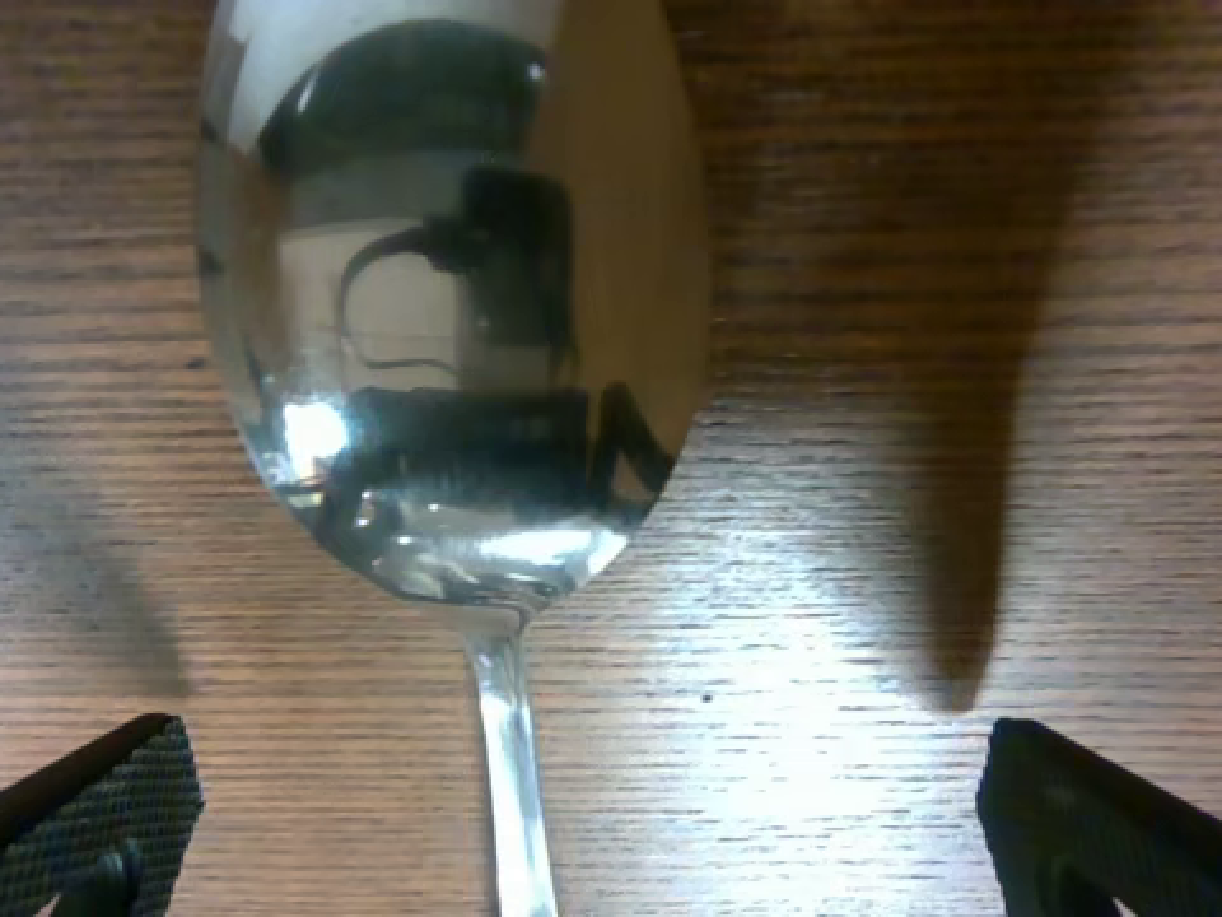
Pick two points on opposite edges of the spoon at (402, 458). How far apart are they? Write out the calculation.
Real span ~ 3.7 cm
Edge pixels: (253, 458), (673, 458)
Apparent span = 673 - 253 = 420 px
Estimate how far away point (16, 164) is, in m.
0.073
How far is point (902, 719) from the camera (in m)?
0.104
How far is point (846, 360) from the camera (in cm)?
8.1
